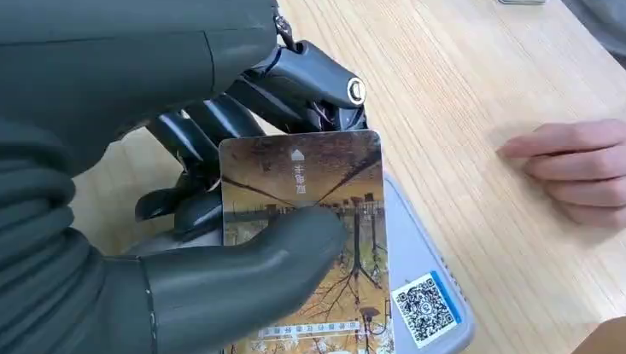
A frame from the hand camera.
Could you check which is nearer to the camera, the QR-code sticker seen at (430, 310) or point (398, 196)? the QR-code sticker seen at (430, 310)
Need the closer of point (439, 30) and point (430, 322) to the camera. point (430, 322)
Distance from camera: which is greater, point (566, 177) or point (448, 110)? point (448, 110)
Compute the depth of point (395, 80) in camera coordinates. approximately 25 cm
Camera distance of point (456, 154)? approximately 23 cm
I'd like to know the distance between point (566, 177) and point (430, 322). approximately 15 cm
